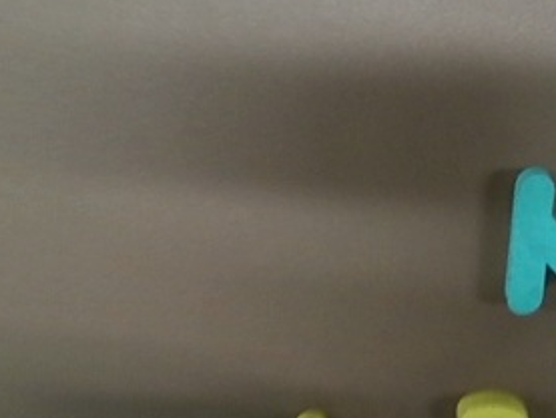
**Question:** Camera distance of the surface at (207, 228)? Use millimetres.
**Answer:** 196 mm

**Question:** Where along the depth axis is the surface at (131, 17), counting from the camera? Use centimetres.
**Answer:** 18.5 cm

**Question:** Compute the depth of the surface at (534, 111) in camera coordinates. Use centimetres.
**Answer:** 17.7 cm

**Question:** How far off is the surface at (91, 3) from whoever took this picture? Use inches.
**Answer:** 7.3 in

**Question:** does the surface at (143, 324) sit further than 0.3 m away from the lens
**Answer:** no

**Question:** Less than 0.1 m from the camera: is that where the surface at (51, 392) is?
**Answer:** no

